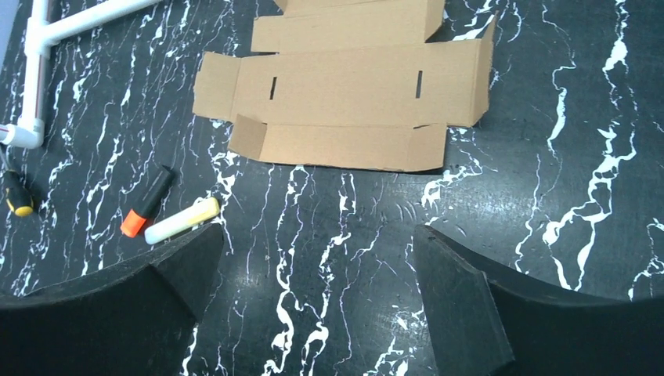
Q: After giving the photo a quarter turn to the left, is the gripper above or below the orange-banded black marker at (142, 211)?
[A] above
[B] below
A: A
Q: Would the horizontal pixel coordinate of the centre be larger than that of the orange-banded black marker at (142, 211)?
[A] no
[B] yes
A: B
